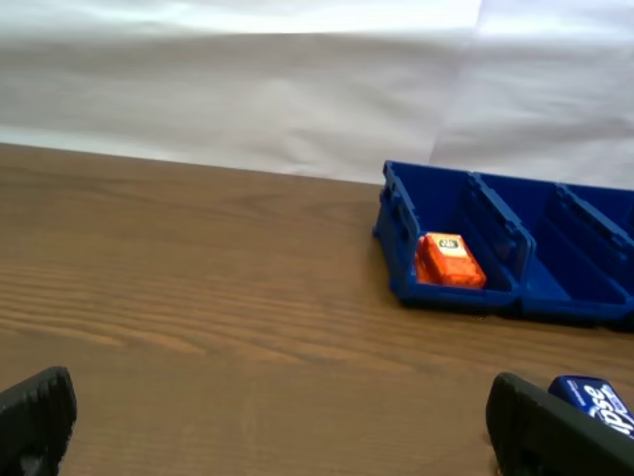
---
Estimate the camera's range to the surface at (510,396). 0.089 m
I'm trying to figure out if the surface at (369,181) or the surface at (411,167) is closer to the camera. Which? The surface at (411,167)
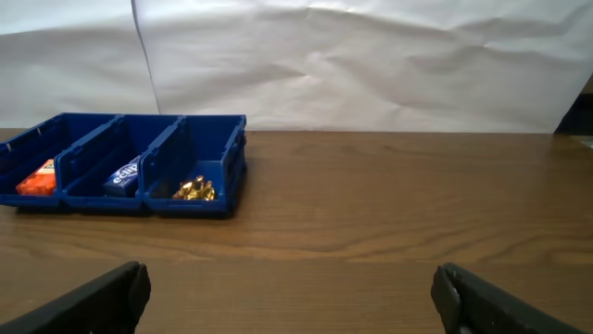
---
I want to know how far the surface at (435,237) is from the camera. 0.358 m
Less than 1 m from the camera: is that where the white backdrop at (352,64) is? Yes
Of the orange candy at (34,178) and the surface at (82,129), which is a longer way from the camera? The surface at (82,129)
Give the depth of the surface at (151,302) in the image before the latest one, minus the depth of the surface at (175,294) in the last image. 0.059 m
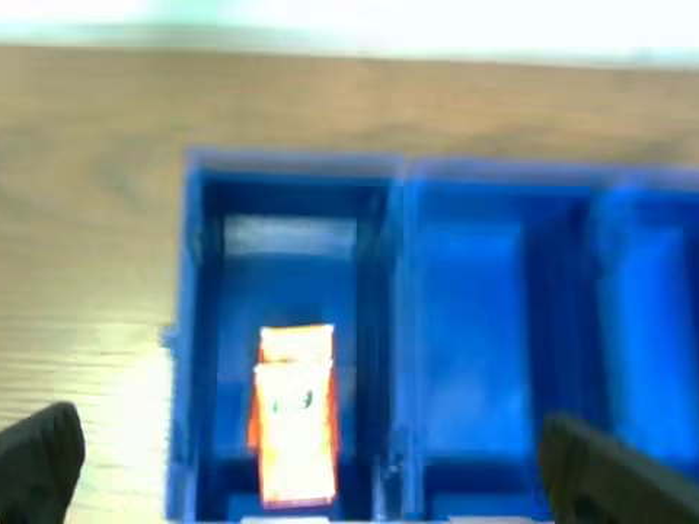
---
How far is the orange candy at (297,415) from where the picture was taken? 0.219 m
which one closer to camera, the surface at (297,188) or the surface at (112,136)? The surface at (297,188)
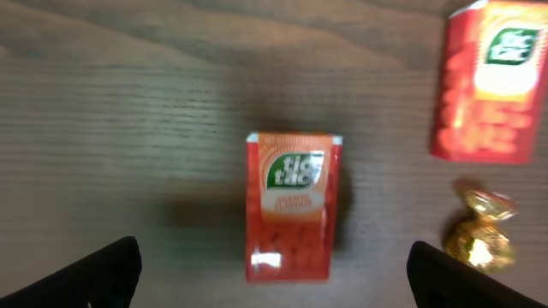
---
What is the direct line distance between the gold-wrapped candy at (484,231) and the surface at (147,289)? 0.155 m
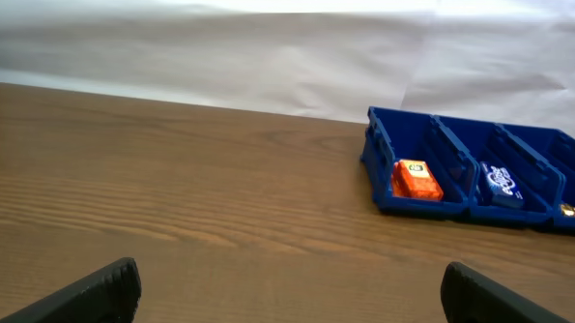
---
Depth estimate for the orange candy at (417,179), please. 0.377 m
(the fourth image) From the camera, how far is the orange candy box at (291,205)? 0.107 m
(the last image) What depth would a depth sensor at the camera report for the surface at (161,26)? 0.542 m
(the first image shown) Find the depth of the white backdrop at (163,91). 0.549 m
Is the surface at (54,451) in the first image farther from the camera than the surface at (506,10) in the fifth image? No
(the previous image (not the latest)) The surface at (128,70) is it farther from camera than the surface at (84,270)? Yes
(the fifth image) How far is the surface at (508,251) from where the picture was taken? 0.356 m
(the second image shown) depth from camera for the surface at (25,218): 0.390 m
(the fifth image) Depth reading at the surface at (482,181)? 0.391 m
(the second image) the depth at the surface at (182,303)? 0.279 m
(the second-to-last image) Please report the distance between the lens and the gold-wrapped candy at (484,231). 0.125 m
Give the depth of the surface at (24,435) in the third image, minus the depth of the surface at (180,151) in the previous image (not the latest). -0.042 m
